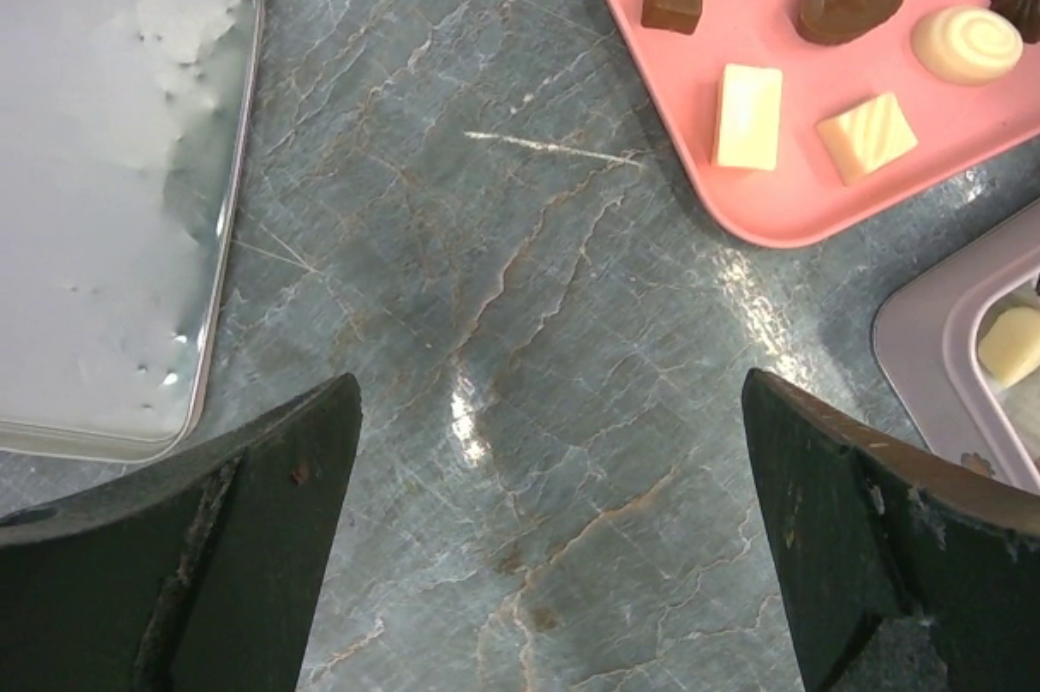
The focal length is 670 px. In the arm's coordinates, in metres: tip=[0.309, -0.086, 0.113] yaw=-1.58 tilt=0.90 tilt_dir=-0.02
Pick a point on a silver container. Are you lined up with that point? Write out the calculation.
Silver container: at (127, 28)
Where the gripper would land, going straight down: (547, 362)
Offset right in the image: about -0.152 m
Offset up in the image: about 0.122 m
Image right, in the arm's axes = (cos(yaw), sin(yaw)) = (cos(-1.58), sin(-1.58)) = (-0.009, -1.000)
Image up, in the arm's axes = (-sin(yaw), cos(yaw)) = (1.000, -0.009)
Move = offset right * image right + offset up * image up = -0.152 * (-0.009, -1.000) + 0.122 * (1.000, -0.009) = (0.123, 0.151) m
Target = tip + move = (0.309, -0.086) + (0.123, 0.151) = (0.432, 0.065) m
Distance to move = sqrt(0.123^2 + 0.151^2) = 0.195 m
Lined up (within 0.02 m)? 0.195 >= 0.02, so no
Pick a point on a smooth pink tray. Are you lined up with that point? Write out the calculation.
Smooth pink tray: at (790, 208)
Where the gripper would land, going straight down: (547, 362)
Offset right in the image: about 0.090 m
Offset up in the image: about 0.058 m
Image right, in the arm's axes = (cos(yaw), sin(yaw)) = (cos(-1.58), sin(-1.58)) = (-0.009, -1.000)
Image up, in the arm's axes = (-sin(yaw), cos(yaw)) = (1.000, -0.009)
Move = offset right * image right + offset up * image up = 0.090 * (-0.009, -1.000) + 0.058 * (1.000, -0.009) = (0.057, -0.091) m
Target = tip + move = (0.309, -0.086) + (0.057, -0.091) = (0.366, -0.177) m
Distance to move = sqrt(0.057^2 + (-0.091)^2) = 0.107 m
Lined up (within 0.02 m)? 0.107 >= 0.02, so no
